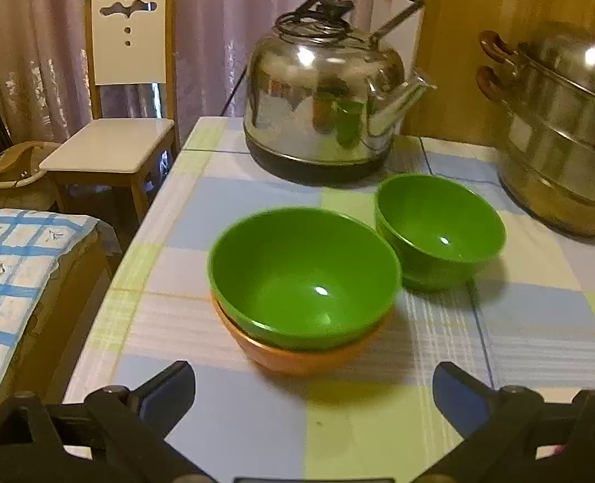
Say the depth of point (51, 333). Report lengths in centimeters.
78.0 centimeters
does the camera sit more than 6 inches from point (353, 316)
yes
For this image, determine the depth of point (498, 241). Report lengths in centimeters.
40.8 centimeters
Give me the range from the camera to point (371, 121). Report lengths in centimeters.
51.2 centimeters
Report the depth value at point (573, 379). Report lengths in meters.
0.346 meters
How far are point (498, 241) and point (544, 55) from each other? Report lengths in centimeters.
27.8 centimeters
